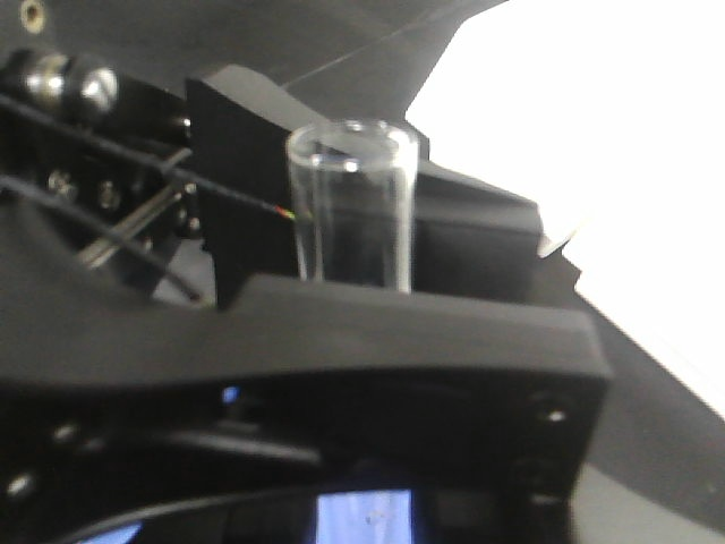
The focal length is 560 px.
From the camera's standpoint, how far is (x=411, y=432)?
67 millimetres

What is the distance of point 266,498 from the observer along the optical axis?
0.228 ft

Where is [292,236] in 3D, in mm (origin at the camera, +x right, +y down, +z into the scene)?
(-16, -5, 133)

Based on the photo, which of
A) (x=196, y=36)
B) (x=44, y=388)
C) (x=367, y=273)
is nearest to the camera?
(x=44, y=388)

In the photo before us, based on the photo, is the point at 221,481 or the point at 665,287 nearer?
the point at 221,481

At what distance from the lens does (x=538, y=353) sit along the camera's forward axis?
0.07 m

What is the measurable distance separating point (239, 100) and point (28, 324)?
7.5 centimetres

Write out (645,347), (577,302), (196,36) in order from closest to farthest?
(645,347) < (577,302) < (196,36)

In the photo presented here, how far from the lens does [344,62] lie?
1.940 ft

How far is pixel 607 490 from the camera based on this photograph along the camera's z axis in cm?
7.8

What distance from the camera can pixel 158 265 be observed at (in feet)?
0.42

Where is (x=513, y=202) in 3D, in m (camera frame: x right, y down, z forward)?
(0.033, -0.012, 0.121)

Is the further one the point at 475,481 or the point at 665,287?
the point at 665,287

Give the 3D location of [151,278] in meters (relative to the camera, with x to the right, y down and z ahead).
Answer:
(-0.047, 0.005, 0.126)

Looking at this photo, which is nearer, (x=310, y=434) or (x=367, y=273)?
(x=310, y=434)

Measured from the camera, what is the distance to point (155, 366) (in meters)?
0.06

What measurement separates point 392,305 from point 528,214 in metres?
0.06

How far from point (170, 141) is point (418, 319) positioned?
3.77 inches

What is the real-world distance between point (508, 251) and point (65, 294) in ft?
0.26

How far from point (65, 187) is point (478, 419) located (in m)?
0.09

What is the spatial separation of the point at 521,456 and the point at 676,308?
326mm

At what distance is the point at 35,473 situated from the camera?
0.198 feet

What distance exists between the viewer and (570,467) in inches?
2.78
